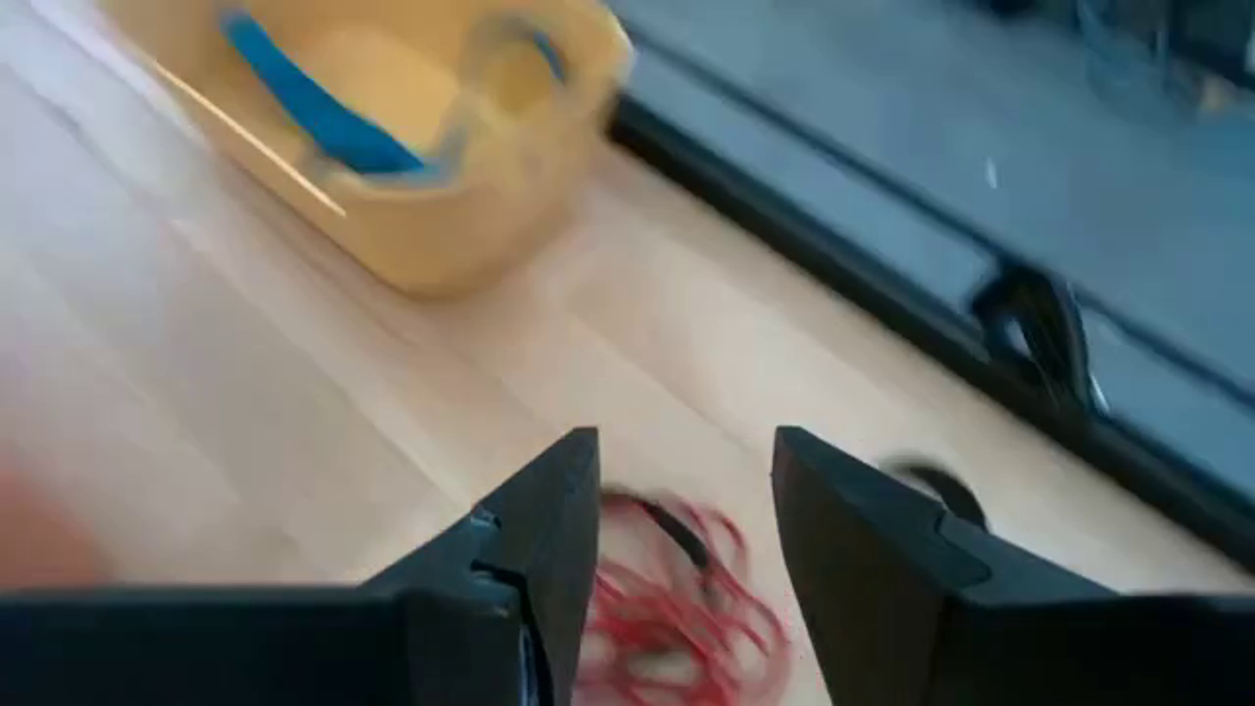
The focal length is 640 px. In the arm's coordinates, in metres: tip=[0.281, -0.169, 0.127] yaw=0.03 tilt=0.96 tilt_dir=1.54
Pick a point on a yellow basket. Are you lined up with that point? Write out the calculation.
Yellow basket: pixel (438, 234)
Where the gripper would land, going straight down: (622, 617)
Offset right in the image: about -0.074 m
Offset up in the image: about 0.124 m
Image right, in the arm's axes = (cos(yaw), sin(yaw)) = (cos(0.03), sin(0.03)) = (1.000, 0.030)
Image up, in the arm's axes = (-sin(yaw), cos(yaw)) = (-0.030, 1.000)
Move = offset right * image right + offset up * image up = -0.074 * (1.000, 0.030) + 0.124 * (-0.030, 1.000) = (-0.078, 0.122) m
Target = tip + move = (0.281, -0.169) + (-0.078, 0.122) = (0.203, -0.047) m
Distance to move = sqrt((-0.078)^2 + 0.122^2) = 0.145 m
Lined up (within 0.02 m)? 0.145 >= 0.02, so no
